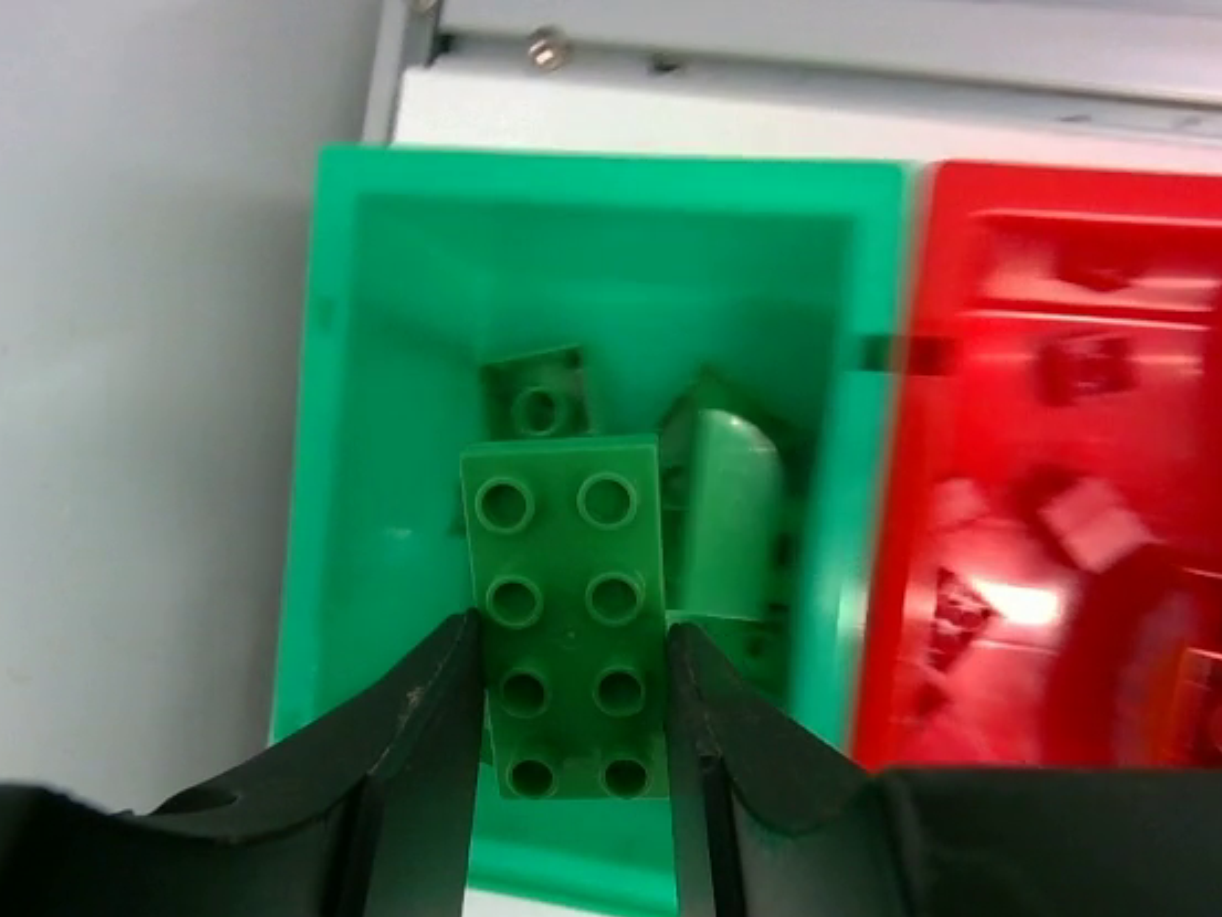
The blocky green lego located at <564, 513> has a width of 2.9 centimeters.
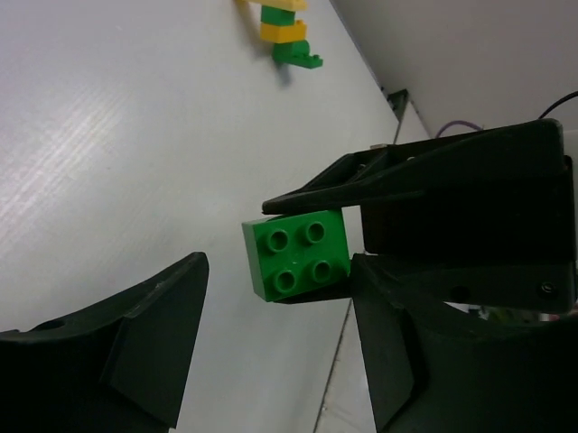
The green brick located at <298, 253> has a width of 4.2 centimeters.
